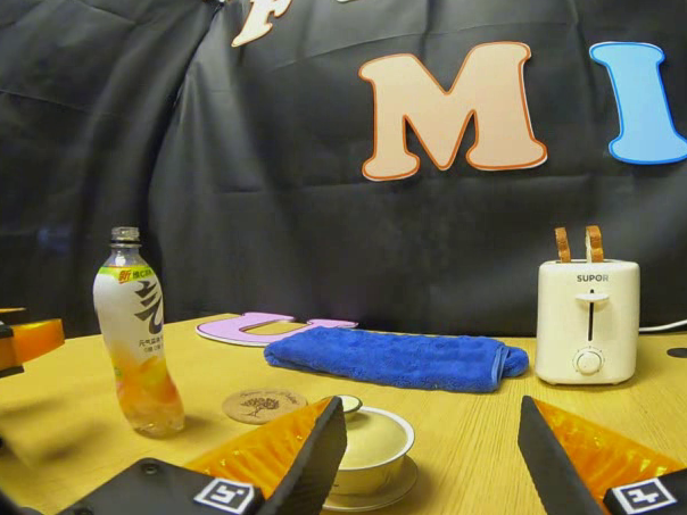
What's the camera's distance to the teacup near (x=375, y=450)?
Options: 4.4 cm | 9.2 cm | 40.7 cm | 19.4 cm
19.4 cm
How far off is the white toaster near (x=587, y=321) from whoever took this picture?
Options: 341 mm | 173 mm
341 mm
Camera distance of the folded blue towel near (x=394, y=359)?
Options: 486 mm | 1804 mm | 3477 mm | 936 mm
486 mm
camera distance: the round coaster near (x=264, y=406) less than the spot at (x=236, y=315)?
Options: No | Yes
Yes
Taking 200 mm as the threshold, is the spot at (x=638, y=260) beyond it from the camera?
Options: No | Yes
Yes
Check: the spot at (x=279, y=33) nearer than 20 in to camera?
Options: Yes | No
No
